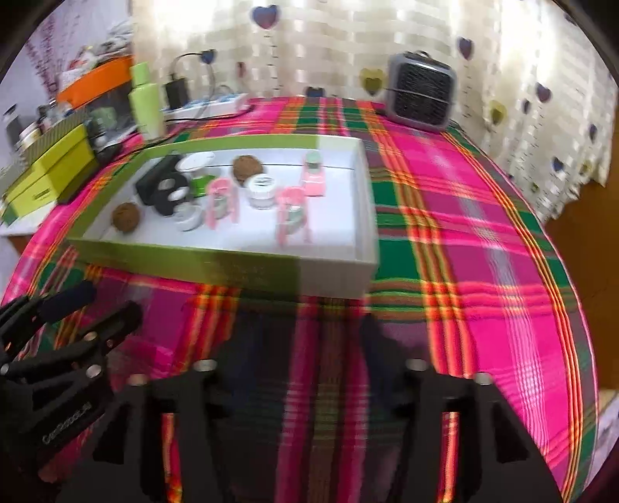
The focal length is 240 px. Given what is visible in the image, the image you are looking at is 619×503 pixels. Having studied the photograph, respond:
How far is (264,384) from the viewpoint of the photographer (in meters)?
0.106

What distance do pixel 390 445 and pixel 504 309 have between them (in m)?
0.122

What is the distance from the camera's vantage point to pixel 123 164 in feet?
0.887

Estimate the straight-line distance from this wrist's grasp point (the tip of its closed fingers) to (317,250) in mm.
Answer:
51

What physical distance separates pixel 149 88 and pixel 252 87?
0.880 feet

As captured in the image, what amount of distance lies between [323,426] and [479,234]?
7.63 inches

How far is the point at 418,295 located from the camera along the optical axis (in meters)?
0.136

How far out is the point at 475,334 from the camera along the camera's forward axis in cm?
11.6

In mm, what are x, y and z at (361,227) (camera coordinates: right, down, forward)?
(35, -21, 154)

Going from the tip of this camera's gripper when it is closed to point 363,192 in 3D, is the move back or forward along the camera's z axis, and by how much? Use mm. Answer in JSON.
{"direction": "forward", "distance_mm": 27}

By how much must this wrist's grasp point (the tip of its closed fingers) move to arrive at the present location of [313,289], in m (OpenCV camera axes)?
(0.002, -0.020, 0.001)

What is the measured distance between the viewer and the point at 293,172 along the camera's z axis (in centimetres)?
21.7

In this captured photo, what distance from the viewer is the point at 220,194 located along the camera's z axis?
6.83 inches

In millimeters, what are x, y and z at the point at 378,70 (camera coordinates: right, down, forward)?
(158, -426, 394)

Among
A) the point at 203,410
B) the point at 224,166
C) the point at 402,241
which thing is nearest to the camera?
the point at 203,410

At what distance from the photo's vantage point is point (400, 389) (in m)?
0.066

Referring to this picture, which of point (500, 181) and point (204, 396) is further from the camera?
point (500, 181)

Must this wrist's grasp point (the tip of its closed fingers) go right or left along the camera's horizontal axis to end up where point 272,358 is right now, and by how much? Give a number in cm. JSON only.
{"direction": "left", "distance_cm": 1.9}

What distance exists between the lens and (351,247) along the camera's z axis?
0.520ft

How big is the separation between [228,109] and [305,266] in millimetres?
397

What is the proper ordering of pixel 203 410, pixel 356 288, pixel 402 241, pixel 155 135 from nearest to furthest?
1. pixel 203 410
2. pixel 356 288
3. pixel 402 241
4. pixel 155 135

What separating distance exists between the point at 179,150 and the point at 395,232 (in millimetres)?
233

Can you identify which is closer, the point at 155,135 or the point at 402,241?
the point at 402,241

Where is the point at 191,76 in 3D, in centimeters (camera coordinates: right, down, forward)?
(-29.8, -47.0, 41.9)

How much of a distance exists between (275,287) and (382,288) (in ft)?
0.210

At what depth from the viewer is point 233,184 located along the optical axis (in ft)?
0.677

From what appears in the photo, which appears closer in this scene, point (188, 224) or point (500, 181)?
point (188, 224)
